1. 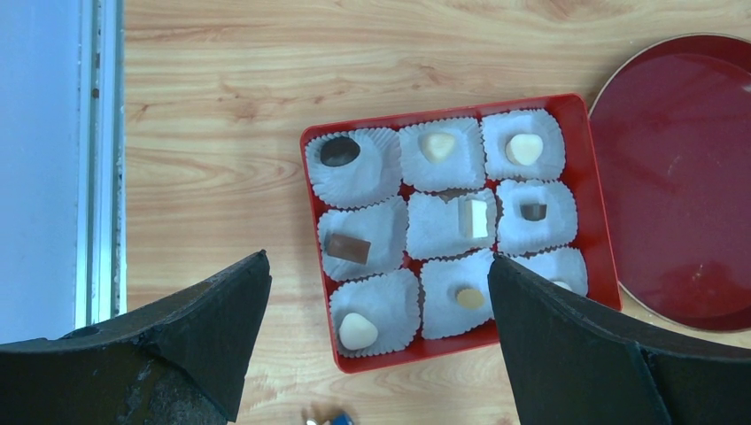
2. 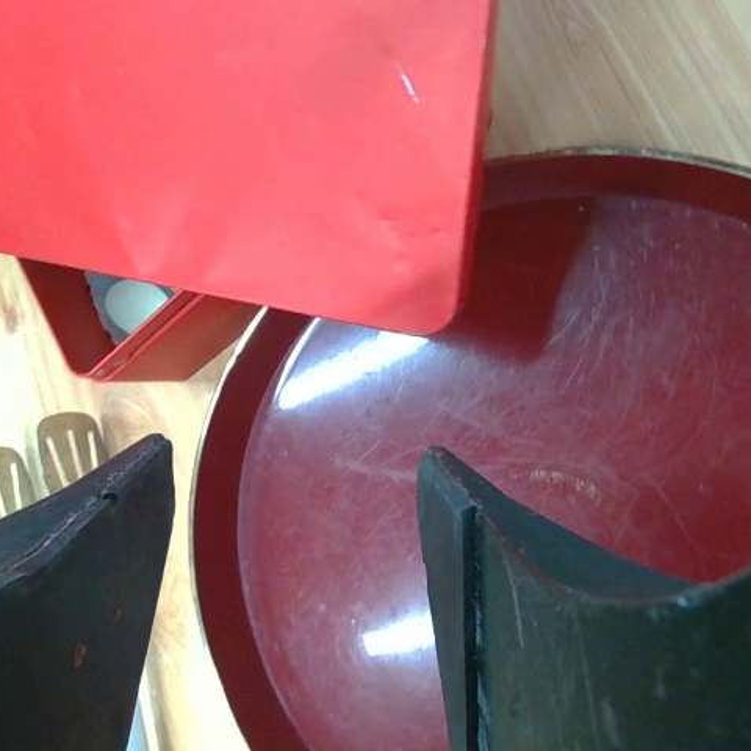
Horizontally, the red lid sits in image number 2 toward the left.
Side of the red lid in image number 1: right.
